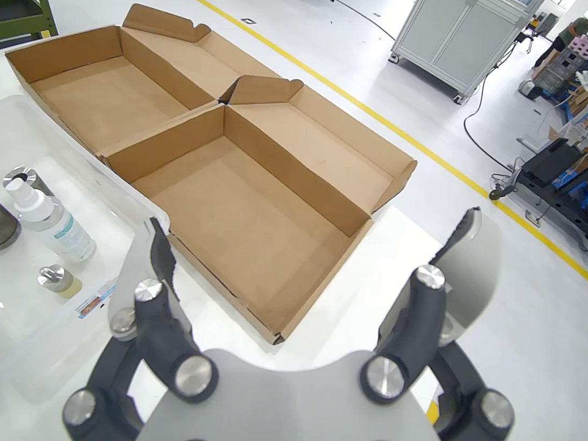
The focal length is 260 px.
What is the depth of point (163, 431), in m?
0.047
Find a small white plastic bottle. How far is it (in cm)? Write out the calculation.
Location: (42, 214)
Edge pixels: (37, 234), (62, 204)
Span in the image = √((62 - 37)² + (234 - 204)²) = 39 px
Actual span ≈ 3.8 cm
Depth = focal length · actual span / span in the image = 260 · 3.8 / 39 = 25.3 cm
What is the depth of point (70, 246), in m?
0.278
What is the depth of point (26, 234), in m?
0.309
